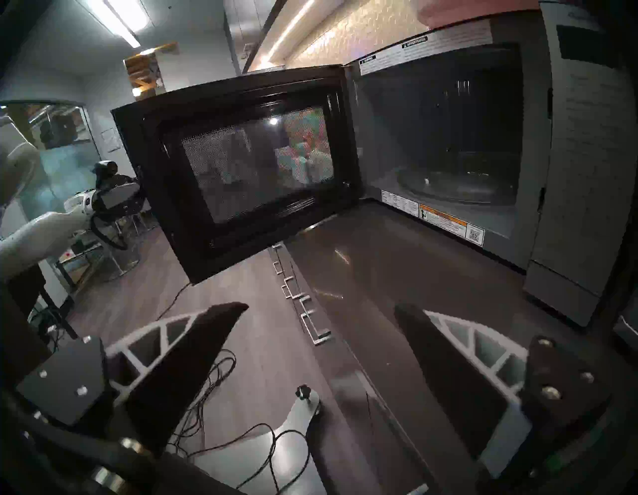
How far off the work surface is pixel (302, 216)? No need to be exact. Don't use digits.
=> Four centimetres
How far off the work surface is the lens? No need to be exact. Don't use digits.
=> Twenty-three centimetres
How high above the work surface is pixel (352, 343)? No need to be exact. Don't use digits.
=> Zero centimetres
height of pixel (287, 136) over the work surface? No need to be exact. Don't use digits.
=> Nineteen centimetres
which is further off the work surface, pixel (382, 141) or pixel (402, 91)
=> Pixel (402, 91)
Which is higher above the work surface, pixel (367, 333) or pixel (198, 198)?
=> Pixel (198, 198)
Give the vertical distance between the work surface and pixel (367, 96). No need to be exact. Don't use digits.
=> Twenty-three centimetres
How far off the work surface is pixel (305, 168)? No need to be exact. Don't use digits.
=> Twelve centimetres
